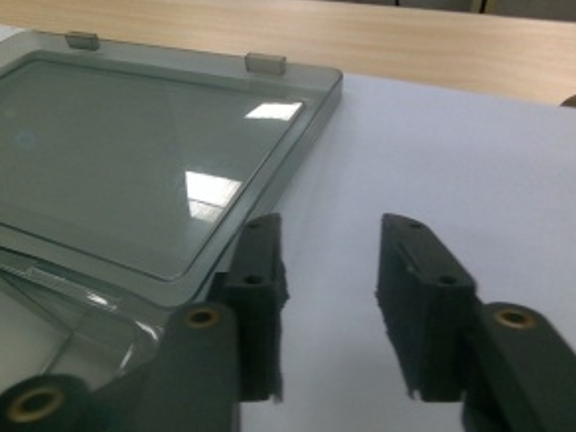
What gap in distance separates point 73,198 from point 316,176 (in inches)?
4.00

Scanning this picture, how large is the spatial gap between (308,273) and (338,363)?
0.107 ft

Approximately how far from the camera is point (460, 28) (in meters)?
0.26

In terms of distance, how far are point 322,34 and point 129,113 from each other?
0.13 m

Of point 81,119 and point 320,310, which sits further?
point 81,119

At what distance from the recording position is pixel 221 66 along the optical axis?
0.732 feet

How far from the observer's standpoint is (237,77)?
215 millimetres

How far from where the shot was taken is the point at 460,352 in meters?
0.07

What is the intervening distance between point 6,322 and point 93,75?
159mm

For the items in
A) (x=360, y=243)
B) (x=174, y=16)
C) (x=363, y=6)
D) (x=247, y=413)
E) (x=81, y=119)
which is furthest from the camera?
(x=174, y=16)

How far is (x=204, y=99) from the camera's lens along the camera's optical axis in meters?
0.21

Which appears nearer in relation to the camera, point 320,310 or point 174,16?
point 320,310

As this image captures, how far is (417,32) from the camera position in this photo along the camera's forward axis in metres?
0.26

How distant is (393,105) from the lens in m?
0.19

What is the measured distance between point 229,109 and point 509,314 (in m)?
0.16

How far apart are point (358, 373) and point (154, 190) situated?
107 mm

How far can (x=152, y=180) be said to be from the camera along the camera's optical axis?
18.0cm

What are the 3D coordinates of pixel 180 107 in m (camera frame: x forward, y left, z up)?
(0.207, 0.052, 0.052)

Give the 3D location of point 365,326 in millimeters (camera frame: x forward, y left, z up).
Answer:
(133, -24, -35)

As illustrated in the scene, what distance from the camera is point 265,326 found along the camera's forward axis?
0.239 ft

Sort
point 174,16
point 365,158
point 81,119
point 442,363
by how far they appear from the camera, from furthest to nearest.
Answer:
point 174,16
point 81,119
point 365,158
point 442,363

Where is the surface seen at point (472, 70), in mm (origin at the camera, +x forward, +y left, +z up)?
(233, -101, 80)
